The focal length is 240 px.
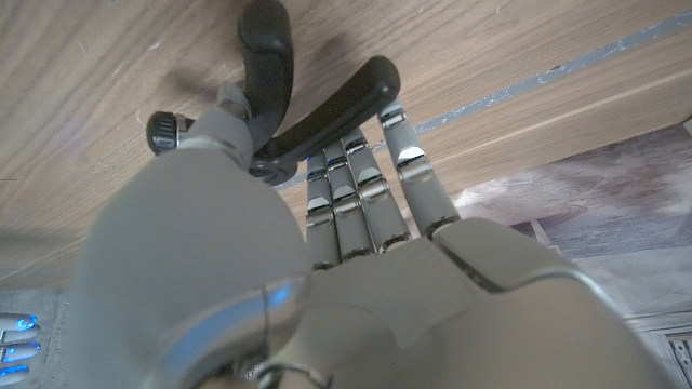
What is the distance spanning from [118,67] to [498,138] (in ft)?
1.249

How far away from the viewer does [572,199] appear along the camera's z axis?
41.9 centimetres

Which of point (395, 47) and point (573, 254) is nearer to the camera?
point (395, 47)

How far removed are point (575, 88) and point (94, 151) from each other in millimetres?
455

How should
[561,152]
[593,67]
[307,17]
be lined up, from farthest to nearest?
1. [561,152]
2. [593,67]
3. [307,17]

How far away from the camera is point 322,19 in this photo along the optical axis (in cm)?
14.3

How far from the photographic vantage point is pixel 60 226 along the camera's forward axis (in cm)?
31.5

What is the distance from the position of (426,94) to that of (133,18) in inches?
8.09

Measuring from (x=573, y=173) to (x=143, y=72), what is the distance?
0.597 metres

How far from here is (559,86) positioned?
0.239 metres

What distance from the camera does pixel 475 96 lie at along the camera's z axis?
23.0 centimetres

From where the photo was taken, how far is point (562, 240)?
42.6 centimetres

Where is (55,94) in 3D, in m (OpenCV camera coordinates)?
(-0.182, -0.063, 0.154)

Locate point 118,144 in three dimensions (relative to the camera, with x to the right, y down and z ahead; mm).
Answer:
(-185, -44, 201)

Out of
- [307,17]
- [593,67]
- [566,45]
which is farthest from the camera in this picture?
[593,67]

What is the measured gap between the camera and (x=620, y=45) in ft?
0.668

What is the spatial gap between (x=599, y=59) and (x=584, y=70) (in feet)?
0.036

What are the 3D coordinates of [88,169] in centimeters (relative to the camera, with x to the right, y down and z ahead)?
(-23.5, -2.7, 22.4)

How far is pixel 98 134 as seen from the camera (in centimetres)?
18.9

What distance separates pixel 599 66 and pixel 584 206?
28.7 cm

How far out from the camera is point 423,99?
222mm

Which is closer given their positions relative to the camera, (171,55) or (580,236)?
(171,55)

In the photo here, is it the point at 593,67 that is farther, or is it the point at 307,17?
the point at 593,67
